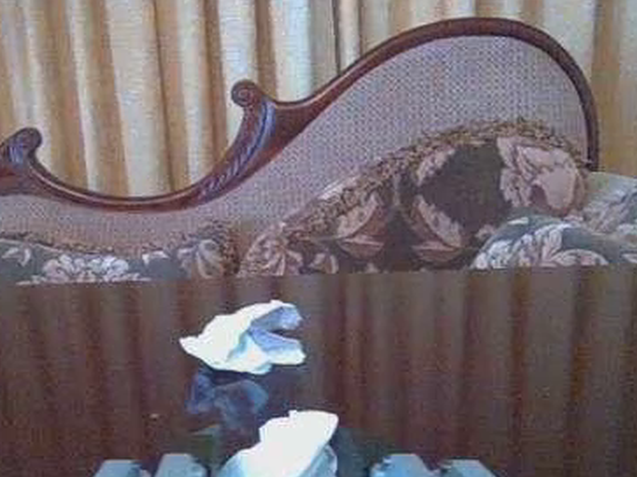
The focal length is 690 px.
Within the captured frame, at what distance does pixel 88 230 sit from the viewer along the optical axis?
1619mm

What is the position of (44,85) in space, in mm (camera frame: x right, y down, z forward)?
(-860, -484, 2118)

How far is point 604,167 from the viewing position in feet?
7.299

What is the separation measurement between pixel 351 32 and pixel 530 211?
100.1cm

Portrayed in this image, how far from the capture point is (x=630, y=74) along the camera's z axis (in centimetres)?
218.3

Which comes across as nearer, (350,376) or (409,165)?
(350,376)

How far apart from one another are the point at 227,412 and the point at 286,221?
1.166 metres

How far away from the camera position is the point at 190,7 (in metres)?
2.101

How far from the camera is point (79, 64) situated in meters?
2.121

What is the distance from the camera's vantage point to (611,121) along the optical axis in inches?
87.17

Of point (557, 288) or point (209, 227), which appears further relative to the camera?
point (209, 227)

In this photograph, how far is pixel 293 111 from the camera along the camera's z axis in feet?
5.492

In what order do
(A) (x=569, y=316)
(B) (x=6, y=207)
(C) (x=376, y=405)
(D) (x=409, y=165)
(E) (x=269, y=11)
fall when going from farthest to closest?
(E) (x=269, y=11) → (B) (x=6, y=207) → (D) (x=409, y=165) → (A) (x=569, y=316) → (C) (x=376, y=405)

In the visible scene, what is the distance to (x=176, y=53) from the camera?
7.011 ft

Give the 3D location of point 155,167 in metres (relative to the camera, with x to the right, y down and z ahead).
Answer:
(-0.526, -0.228, 2.192)

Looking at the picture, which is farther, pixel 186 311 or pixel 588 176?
pixel 588 176

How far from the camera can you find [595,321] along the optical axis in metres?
0.412

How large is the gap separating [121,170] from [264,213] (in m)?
0.809

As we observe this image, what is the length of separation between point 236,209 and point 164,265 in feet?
0.832

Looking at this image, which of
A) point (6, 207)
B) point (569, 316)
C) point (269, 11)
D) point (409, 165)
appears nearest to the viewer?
point (569, 316)

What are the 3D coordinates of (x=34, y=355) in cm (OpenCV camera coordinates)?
(-16.3, 6.7, 37.6)

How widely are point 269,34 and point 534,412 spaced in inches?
76.61

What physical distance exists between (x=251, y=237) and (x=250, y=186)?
0.498ft
